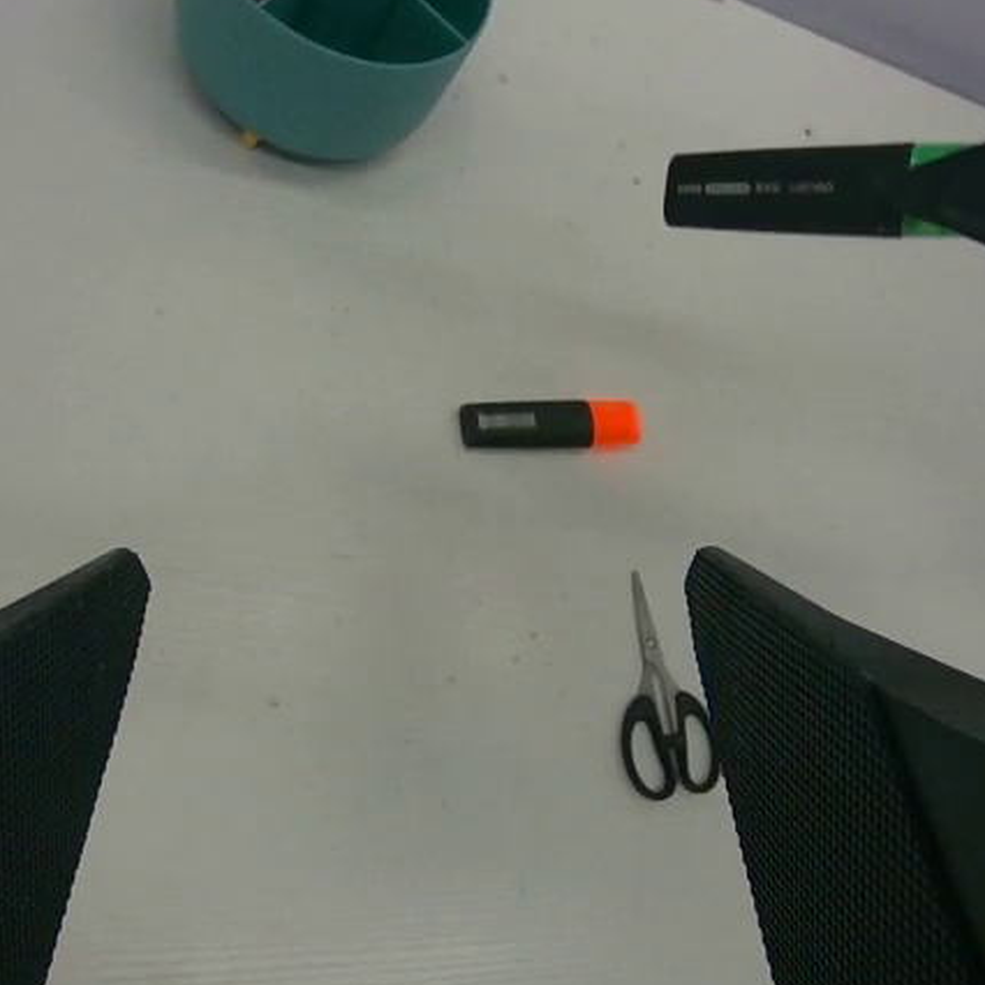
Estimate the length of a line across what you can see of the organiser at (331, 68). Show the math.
Physical size ≈ 14.8 cm
Edges: (179, 34), (479, 34)
Size in pixels = 479 − 179 = 300 px
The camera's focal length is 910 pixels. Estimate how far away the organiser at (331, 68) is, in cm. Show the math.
Distance = focal length × physical size ÷ size in pixels = 910 × 14.8 ÷ 300 = 44.9 cm
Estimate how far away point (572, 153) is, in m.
0.57
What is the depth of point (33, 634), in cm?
11.3
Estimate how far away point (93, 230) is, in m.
0.43
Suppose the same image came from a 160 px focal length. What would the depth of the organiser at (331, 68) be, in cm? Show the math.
Distance = focal length × physical size ÷ size in pixels = 160 × 14.8 ÷ 300 = 7.9 cm
